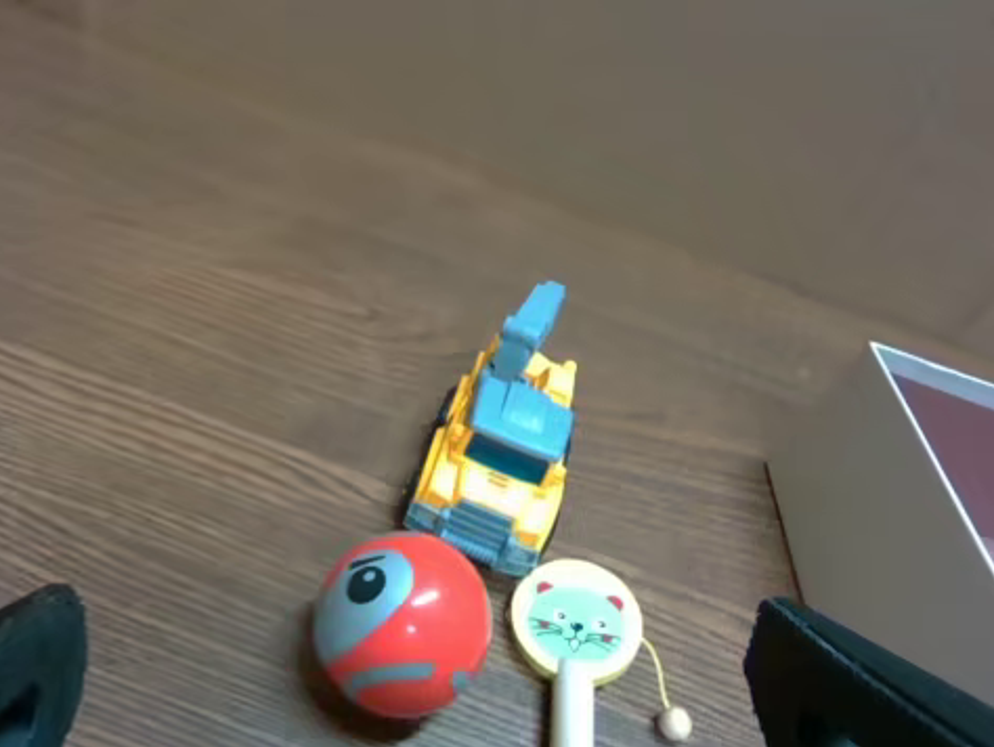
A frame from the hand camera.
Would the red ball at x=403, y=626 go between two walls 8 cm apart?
Yes.
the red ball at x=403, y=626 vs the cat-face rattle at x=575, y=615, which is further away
cat-face rattle
